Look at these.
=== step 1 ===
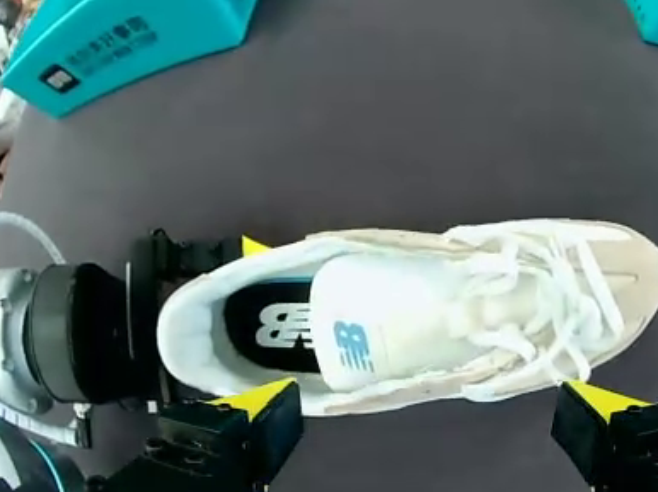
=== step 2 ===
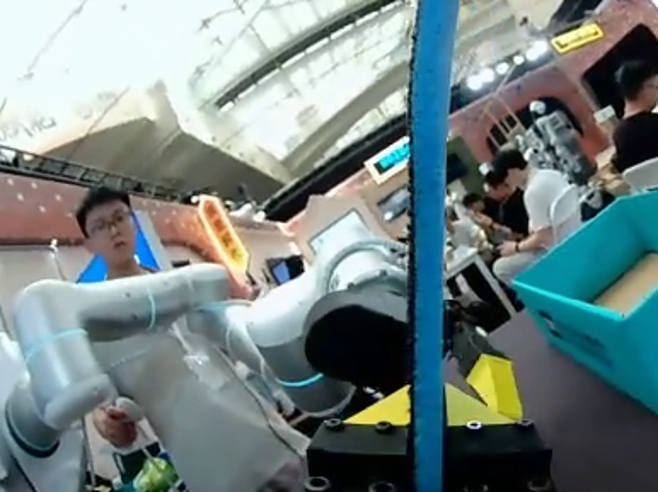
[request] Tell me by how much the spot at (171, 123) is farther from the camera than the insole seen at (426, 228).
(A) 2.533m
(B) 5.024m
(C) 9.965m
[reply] (B)
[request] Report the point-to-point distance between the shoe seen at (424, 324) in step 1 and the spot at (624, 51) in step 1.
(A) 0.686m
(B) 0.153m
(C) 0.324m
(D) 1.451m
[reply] (C)
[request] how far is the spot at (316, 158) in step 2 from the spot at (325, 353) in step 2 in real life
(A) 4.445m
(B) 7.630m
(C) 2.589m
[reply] (B)
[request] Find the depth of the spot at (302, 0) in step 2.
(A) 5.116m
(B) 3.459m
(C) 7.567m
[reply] (A)
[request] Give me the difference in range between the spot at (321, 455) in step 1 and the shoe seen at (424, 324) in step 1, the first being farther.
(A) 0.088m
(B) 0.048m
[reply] (A)
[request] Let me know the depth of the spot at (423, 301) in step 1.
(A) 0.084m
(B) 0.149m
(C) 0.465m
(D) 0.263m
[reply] (B)
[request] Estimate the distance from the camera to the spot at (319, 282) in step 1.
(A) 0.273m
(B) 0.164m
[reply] (B)
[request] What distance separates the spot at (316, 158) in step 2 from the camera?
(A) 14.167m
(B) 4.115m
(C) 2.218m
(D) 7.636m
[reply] (D)
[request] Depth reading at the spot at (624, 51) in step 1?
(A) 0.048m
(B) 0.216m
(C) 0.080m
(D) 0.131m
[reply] (B)
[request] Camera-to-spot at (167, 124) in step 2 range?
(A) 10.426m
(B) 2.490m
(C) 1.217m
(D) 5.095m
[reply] (D)
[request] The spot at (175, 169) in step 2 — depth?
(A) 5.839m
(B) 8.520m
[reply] (A)
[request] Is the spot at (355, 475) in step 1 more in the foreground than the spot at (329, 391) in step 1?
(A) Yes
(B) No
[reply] (B)
